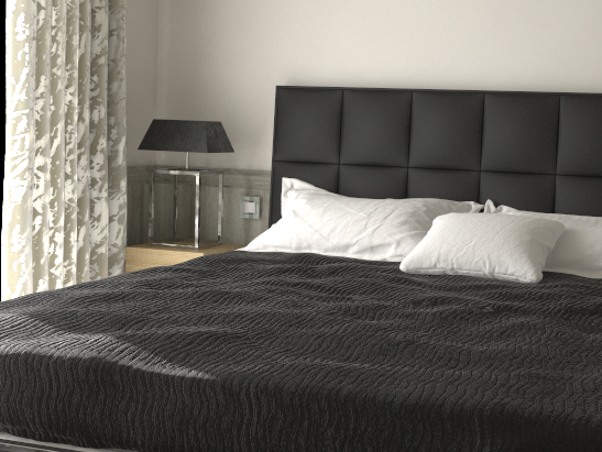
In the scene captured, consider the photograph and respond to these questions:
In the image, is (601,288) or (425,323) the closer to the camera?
(425,323)

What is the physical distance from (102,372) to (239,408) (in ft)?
1.32

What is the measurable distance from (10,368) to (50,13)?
252 cm

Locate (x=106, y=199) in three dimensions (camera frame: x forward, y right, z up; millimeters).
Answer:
(5218, -1007, 142)

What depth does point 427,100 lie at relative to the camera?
16.6 feet

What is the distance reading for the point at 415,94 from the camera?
5.08 metres

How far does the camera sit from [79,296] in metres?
3.41

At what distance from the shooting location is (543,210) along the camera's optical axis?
4.79 meters

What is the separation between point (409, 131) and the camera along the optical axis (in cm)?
510

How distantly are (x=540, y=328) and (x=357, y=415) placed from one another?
92cm

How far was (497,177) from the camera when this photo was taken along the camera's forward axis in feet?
16.1

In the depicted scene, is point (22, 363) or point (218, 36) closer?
point (22, 363)

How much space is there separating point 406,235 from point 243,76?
1.62 meters

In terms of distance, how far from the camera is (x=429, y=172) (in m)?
5.05

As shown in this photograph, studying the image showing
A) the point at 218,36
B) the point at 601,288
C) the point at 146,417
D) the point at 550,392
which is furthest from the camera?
the point at 218,36

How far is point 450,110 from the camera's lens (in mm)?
4976

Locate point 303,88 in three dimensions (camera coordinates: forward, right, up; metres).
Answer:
(5.36, 0.02, 0.76)

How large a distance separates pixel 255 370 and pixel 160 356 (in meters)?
0.29

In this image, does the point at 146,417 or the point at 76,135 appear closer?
the point at 146,417

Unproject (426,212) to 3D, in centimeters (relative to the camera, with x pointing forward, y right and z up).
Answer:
(473, 62, 6)

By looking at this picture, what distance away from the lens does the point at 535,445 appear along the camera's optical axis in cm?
212

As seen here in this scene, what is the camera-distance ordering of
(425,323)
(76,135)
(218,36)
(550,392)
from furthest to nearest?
(218,36)
(76,135)
(425,323)
(550,392)

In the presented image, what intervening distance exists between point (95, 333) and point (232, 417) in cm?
68
